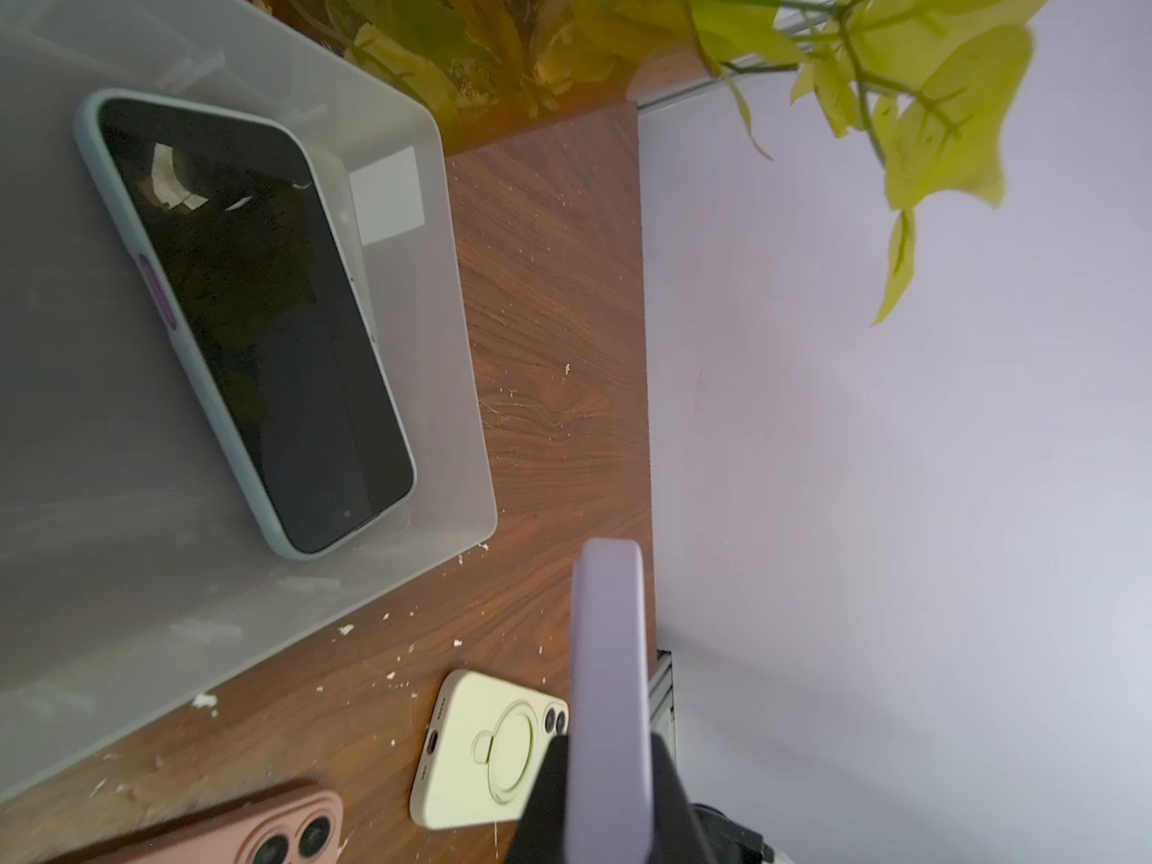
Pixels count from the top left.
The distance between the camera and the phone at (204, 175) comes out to 0.17 metres.
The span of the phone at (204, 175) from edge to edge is 0.08 metres.
